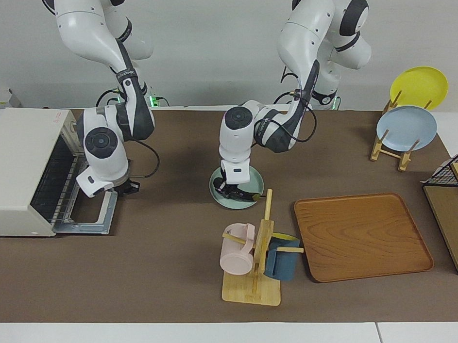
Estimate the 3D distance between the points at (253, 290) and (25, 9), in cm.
167.7
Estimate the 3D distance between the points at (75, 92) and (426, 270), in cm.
202.1
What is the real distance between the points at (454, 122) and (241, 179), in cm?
103.5
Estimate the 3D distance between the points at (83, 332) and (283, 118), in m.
0.753
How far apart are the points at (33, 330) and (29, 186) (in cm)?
37.0
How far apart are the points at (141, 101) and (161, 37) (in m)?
1.047
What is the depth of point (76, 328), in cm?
77.1
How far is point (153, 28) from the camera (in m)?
1.577
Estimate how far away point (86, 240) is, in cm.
90.6
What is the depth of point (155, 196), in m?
1.003
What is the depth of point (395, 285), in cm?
84.7
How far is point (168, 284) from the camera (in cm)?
84.1
